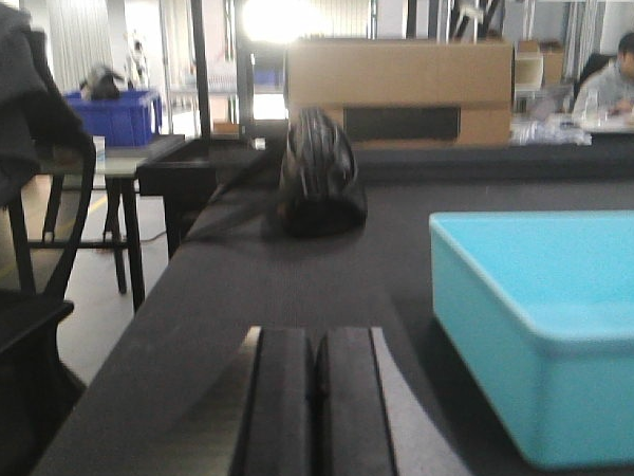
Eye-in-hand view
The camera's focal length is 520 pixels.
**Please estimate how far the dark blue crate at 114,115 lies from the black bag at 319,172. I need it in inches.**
52.6in

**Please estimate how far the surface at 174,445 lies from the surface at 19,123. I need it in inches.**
43.4in

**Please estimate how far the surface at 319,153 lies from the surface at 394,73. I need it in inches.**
16.4in

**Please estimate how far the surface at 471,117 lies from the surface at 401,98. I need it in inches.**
6.0in

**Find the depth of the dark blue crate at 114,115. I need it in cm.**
177.2cm

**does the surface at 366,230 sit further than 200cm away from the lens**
Nope

